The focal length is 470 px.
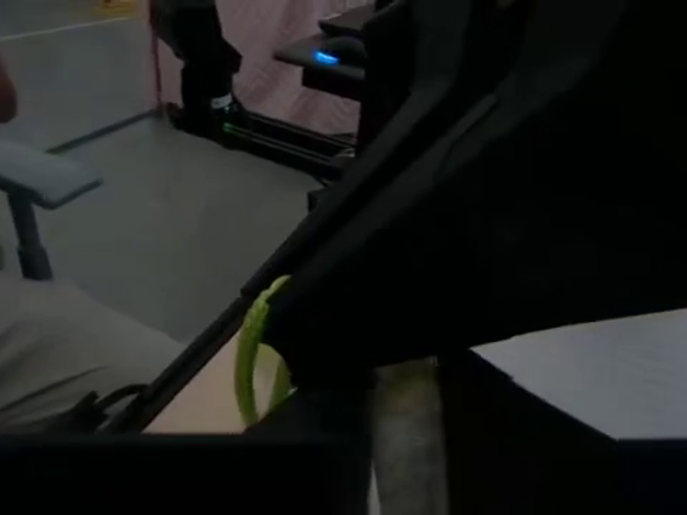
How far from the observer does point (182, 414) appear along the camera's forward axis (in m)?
0.296

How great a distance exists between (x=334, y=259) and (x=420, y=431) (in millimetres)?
36

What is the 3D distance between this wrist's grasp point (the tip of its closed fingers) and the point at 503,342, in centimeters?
29.7

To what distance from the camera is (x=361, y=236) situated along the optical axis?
0.070 m

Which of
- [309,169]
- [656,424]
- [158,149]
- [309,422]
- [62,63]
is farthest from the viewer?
[62,63]

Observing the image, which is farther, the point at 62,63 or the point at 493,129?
the point at 62,63

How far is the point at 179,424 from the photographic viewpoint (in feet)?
0.952

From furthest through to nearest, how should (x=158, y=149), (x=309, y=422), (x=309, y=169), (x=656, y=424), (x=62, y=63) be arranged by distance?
(x=62, y=63)
(x=158, y=149)
(x=309, y=169)
(x=656, y=424)
(x=309, y=422)

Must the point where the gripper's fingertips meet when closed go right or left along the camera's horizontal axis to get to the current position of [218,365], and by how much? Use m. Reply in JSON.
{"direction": "left", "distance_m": 0.100}

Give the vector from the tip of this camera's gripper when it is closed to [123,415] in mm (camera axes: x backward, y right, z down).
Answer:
(-177, -147, 79)

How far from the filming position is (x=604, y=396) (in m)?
0.343

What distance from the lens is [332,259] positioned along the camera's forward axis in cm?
7.2

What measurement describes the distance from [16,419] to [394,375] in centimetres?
68.7

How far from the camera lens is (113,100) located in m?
2.674

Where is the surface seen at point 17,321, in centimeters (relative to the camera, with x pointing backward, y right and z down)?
(-60.2, -42.4, 8.3)

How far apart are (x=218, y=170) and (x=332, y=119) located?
0.596 metres

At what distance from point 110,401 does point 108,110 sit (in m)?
2.725

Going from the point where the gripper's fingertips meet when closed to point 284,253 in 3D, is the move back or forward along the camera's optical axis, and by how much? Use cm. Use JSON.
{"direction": "back", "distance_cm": 2.3}

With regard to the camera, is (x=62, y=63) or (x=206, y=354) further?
(x=62, y=63)

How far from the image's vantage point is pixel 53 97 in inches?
102.95

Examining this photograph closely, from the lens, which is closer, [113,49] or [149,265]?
[149,265]

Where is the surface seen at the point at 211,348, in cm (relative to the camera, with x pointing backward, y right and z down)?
(-34.1, -9.7, 6.7)

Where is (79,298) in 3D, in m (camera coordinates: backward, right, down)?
(-0.672, -0.383, 0.059)

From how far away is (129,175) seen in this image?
2113 mm

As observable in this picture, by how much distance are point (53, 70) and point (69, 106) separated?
1.922 ft

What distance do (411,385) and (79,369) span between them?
639mm

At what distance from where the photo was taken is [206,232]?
182.8 cm
